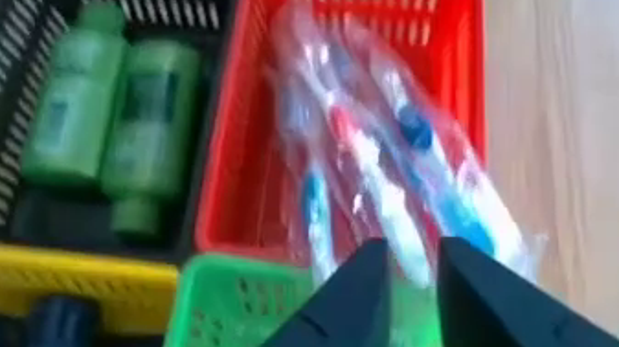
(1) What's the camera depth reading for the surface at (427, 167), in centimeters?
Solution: The camera is separated from the surface at (427, 167) by 23.5 centimeters.
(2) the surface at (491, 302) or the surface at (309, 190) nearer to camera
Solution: Of the two, the surface at (491, 302) and the surface at (309, 190), the one nearest the camera is the surface at (491, 302).
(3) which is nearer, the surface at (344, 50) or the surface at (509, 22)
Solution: In the depth comparison of the surface at (344, 50) and the surface at (509, 22), the closer one is the surface at (344, 50).
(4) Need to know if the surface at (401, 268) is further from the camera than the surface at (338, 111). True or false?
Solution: false
